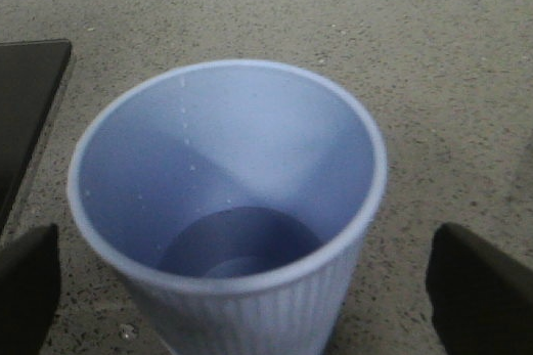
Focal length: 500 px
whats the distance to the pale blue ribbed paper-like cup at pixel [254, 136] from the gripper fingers 2.6 in
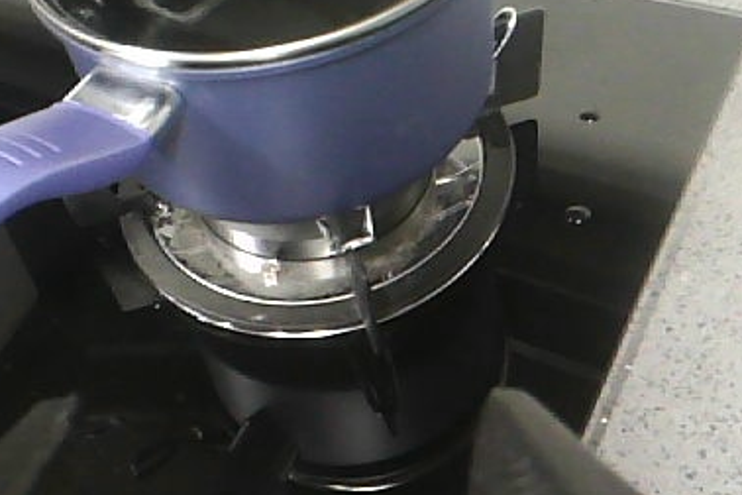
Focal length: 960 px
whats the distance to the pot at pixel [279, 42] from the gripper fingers 7.5 in
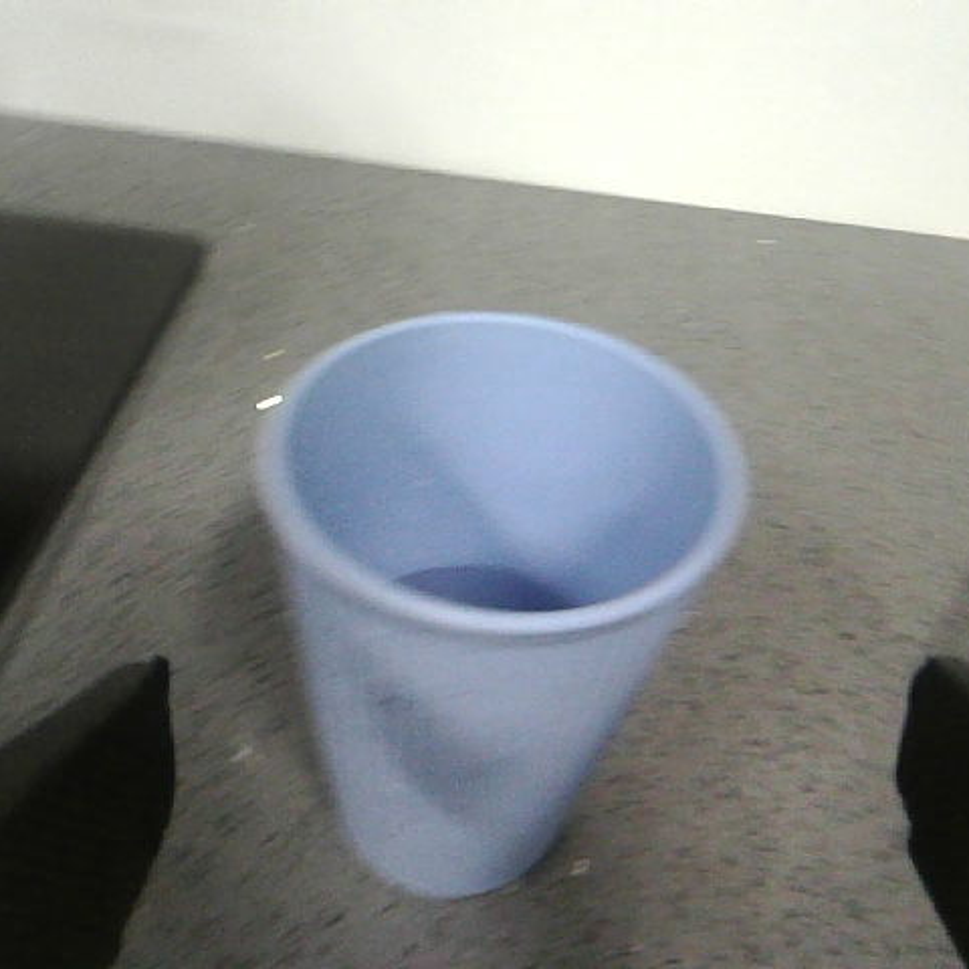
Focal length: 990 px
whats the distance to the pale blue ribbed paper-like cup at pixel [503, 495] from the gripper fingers 4.3 in
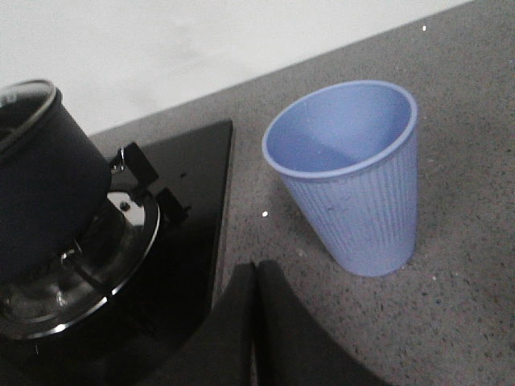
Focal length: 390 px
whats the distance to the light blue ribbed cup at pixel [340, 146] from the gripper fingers 6.2 in
